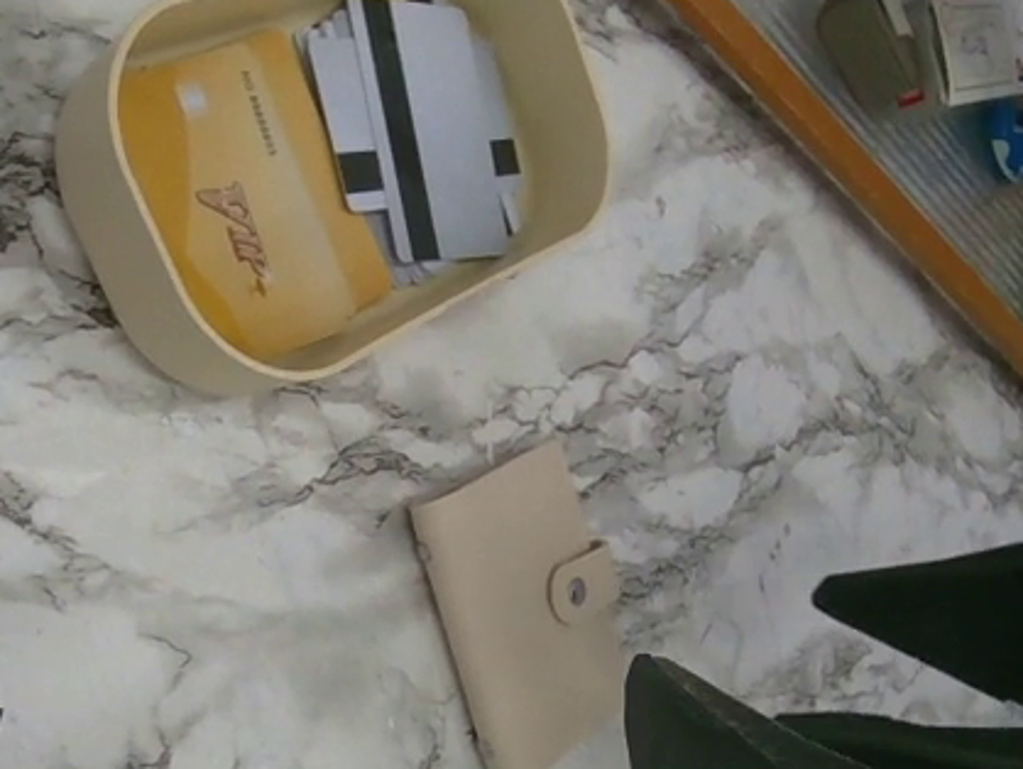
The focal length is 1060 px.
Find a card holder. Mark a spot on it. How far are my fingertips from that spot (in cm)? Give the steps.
Where the fingertips would meet: at (306, 678), depth ≈ 14.9 cm
Card holder: at (515, 606), depth ≈ 37.7 cm
Ahead = object depth - fingertip depth = 37.7 - 14.9 = 22.8 cm
Right of the fingertips ≈ 6.3 cm
Down from the fingertips ≈ 0.3 cm
Distance = √(ahead² + right² + down²) = √(22.8² + 6.3² + 0.3²) = 23.7 cm
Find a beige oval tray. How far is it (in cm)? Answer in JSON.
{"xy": [118, 189], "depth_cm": 25.4}
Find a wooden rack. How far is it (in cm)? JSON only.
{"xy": [877, 189], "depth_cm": 52.7}
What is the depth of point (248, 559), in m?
0.318
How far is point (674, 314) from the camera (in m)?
0.457
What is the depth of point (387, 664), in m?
0.349
